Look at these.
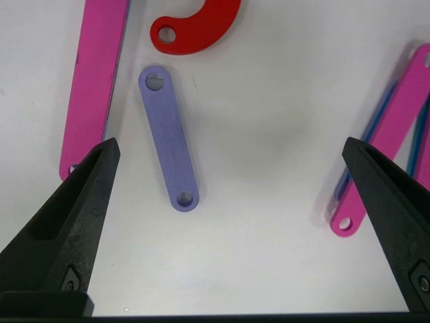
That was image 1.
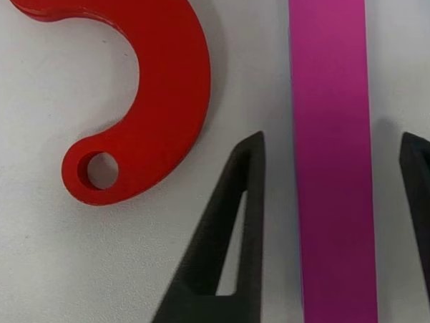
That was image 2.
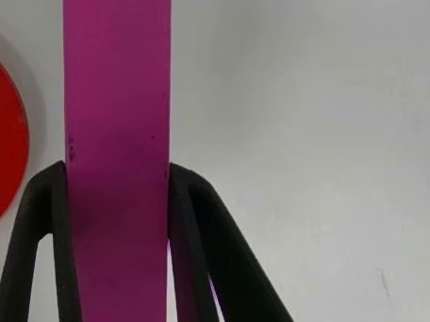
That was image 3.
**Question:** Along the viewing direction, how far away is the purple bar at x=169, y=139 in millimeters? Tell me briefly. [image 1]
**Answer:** 168 mm or so.

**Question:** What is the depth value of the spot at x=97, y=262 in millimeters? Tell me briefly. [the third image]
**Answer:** Roughly 125 mm.

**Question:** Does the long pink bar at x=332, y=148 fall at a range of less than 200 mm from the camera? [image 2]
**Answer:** Yes

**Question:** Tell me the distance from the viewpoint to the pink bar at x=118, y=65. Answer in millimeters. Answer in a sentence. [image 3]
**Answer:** The camera is 118 mm from the pink bar at x=118, y=65.

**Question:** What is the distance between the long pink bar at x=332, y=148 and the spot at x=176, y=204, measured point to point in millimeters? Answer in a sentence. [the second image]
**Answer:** I get 45 mm.

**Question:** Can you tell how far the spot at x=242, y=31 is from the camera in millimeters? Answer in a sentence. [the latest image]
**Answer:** The camera is 192 mm from the spot at x=242, y=31.

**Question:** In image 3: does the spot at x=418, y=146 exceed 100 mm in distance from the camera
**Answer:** Yes

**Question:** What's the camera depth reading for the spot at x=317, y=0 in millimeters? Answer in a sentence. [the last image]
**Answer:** Its depth is about 195 mm.

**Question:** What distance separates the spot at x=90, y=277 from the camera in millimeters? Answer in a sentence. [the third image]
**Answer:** The spot at x=90, y=277 sits about 126 mm away.

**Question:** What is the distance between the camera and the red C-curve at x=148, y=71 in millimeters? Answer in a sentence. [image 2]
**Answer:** It's 124 mm away.

